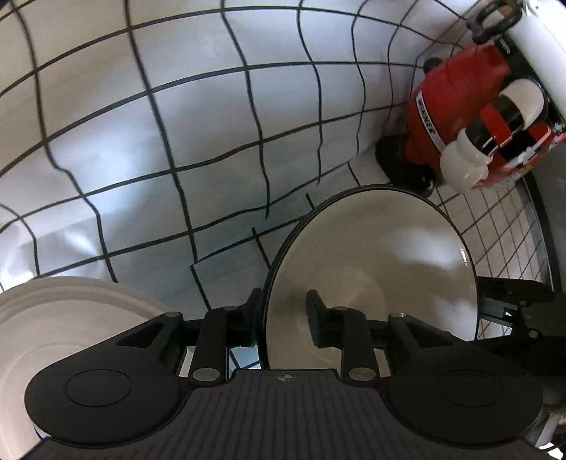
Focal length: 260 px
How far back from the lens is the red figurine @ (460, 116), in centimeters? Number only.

13.1

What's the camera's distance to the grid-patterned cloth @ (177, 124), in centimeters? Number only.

10.1

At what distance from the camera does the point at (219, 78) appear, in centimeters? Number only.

10.7

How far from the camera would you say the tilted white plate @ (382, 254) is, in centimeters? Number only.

15.5

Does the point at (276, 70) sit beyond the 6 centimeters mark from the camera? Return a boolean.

true

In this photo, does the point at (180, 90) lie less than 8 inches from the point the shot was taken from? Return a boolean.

true

